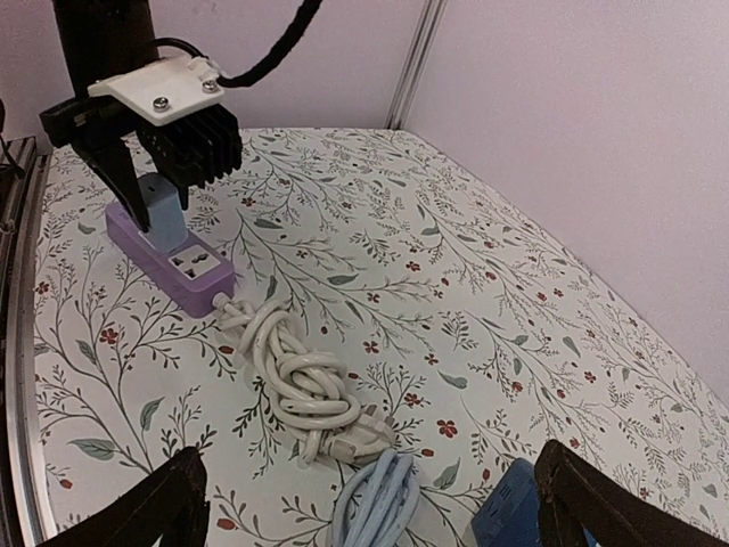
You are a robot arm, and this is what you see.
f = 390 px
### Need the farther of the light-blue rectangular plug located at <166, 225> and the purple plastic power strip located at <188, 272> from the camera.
the purple plastic power strip

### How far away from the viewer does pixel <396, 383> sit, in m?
0.303 meters

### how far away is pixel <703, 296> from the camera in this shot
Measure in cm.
41.4 centimeters

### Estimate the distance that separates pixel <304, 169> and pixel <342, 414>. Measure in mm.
404 millimeters

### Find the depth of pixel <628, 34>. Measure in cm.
41.7 centimeters

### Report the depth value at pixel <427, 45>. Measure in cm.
72.8 centimeters

